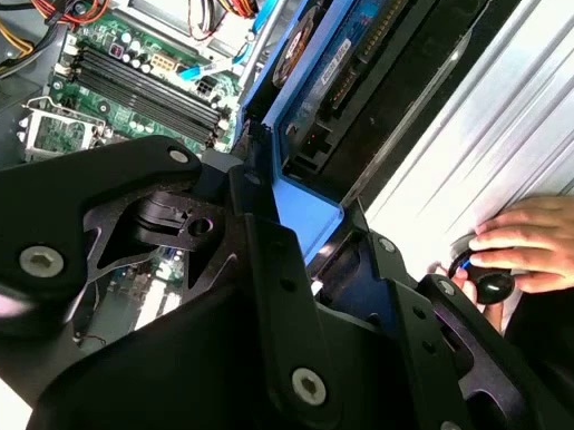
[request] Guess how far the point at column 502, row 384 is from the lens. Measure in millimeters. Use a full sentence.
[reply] Seen from the camera, the point at column 502, row 384 lies at a depth of 98 millimeters.
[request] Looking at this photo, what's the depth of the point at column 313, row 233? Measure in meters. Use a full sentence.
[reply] The point at column 313, row 233 appears at a camera distance of 0.139 meters.
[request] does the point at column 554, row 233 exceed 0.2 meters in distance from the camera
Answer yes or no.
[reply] Yes.
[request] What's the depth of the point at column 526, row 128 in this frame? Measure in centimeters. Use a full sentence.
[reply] In this image, the depth of the point at column 526, row 128 is roughly 42.9 centimeters.
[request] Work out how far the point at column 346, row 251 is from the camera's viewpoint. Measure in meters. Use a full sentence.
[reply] From where the picture was taken, the point at column 346, row 251 is about 0.131 meters away.
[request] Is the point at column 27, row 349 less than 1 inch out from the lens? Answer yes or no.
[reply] No.
